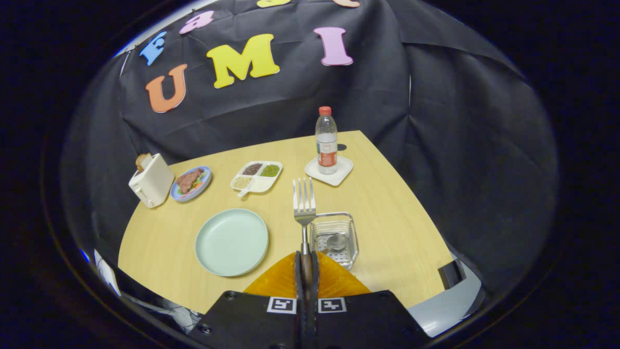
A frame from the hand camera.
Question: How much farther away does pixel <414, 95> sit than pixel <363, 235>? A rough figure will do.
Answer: Around 36cm.

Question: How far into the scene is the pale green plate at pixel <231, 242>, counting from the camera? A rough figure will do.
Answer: Around 34cm.

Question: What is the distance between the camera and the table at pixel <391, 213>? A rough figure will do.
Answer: Around 37cm.

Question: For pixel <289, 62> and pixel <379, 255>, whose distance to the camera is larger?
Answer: Pixel <289, 62>.

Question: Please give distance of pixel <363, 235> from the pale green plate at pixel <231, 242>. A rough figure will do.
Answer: Around 31cm.

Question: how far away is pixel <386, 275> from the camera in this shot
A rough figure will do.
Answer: Around 23cm.

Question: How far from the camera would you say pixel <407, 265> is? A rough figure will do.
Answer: Around 24cm.

